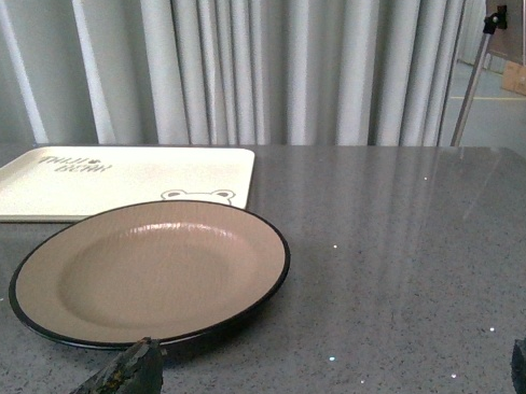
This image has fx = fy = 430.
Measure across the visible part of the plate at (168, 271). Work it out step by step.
Physical size ≈ 22.1 cm
Opposite edges: (10, 284), (288, 263)
Size in pixels = √((288 - 10)² + (284 - 263)²) = 279 px
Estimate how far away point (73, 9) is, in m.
0.678
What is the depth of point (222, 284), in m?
0.386
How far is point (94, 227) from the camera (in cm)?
43.0
